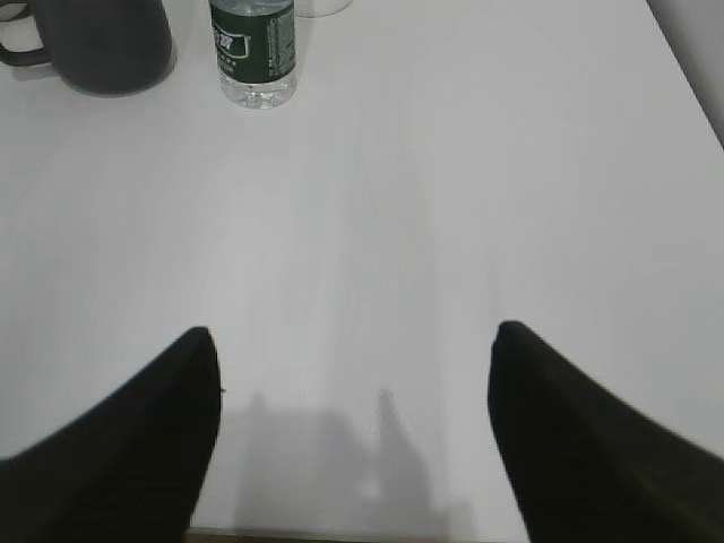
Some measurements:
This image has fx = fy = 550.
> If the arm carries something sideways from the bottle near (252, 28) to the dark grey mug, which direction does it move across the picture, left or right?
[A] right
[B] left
[B] left
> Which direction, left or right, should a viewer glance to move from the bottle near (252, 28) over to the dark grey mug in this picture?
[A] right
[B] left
[B] left
